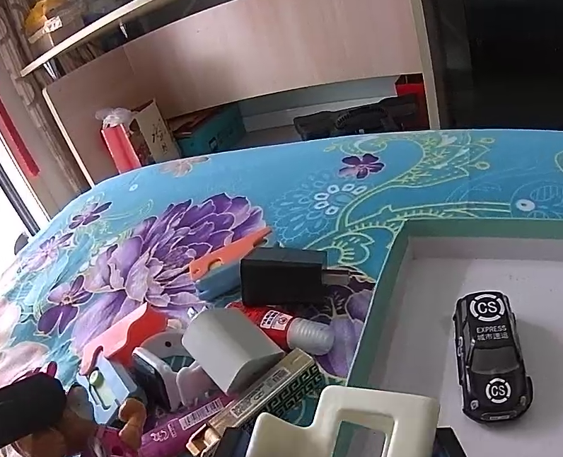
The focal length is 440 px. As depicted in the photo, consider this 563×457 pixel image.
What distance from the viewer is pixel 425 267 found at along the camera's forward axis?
0.896 ft

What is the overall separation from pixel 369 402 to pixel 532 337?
145 millimetres

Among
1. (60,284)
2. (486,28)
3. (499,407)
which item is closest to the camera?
(499,407)

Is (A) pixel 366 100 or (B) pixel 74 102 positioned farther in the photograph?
(A) pixel 366 100

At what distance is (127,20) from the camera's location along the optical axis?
169.8 cm

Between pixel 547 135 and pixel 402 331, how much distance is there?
0.282m

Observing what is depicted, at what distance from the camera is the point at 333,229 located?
1.116ft

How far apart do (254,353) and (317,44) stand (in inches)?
55.85

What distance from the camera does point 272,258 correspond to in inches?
10.72

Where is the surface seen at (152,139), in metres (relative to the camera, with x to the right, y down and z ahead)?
(-0.468, -0.339, 1.515)

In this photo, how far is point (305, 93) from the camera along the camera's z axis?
1751 mm

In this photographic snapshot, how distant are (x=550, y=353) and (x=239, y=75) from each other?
1597 millimetres

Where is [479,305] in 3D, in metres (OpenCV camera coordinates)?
(0.097, 0.035, 0.195)

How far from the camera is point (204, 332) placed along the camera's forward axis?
0.738 ft

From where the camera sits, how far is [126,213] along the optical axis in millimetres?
514

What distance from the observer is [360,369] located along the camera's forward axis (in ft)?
0.642

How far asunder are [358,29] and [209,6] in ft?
2.233

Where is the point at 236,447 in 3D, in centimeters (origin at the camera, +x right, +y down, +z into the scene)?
(-1.3, 5.5, 10.1)

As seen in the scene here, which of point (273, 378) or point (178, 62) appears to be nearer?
point (273, 378)

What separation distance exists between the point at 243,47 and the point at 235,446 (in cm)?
161.2

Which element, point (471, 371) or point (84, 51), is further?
point (84, 51)

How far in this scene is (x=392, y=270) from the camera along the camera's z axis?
249 mm

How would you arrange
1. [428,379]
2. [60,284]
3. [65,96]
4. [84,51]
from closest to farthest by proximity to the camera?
[428,379] < [60,284] < [65,96] < [84,51]
